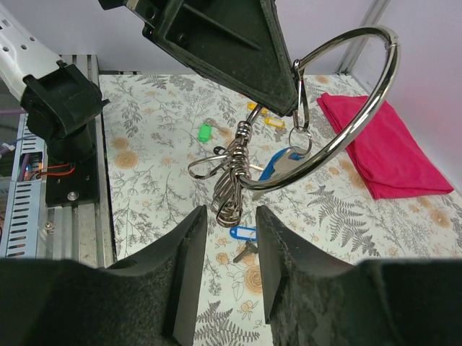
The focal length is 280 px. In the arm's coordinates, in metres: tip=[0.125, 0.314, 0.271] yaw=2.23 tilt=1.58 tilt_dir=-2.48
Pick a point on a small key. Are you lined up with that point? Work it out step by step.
Small key: pixel (250, 249)
Going straight down, the gripper lands at: (232, 211)
Gap right in the picture ≈ 0.078 m
Gap up in the picture ≈ 0.110 m, after correcting for the viewing angle (in raw pixels, the point is below the landing spot)
Picture right, in the arm's axes = (cos(yaw), sin(yaw)) = (cos(2.23), sin(2.23)) = (-0.612, 0.790)
Picture up, in the arm's axes = (-sin(yaw), cos(yaw)) = (-0.790, -0.612)
Move = gap right * picture right + gap up * picture up = 0.078 * (-0.612, 0.790) + 0.110 * (-0.790, -0.612) = (-0.135, -0.006) m
New position = tip + move = (0.125, 0.314) + (-0.135, -0.006) = (-0.010, 0.308) m
Length of the move = sqrt((-0.135)^2 + (-0.006)^2) = 0.135 m
Lined up (within 0.02 m)? 0.135 >= 0.02, so no
